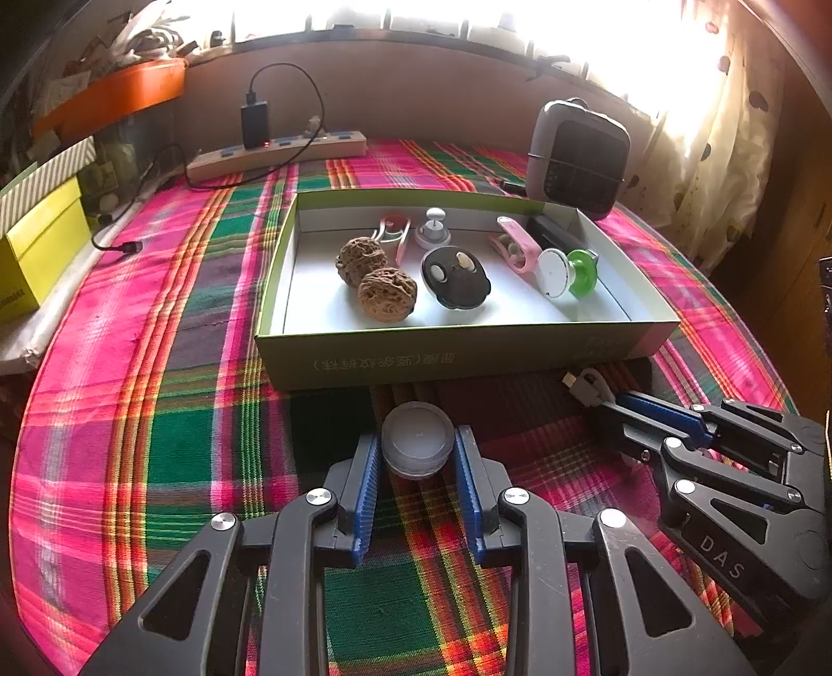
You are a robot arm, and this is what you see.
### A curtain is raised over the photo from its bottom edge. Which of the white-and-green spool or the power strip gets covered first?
The white-and-green spool.

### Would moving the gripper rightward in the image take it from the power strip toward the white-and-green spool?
Yes.

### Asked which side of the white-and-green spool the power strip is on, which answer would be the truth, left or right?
Left.

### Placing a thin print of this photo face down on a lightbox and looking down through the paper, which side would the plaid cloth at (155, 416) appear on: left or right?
Right.

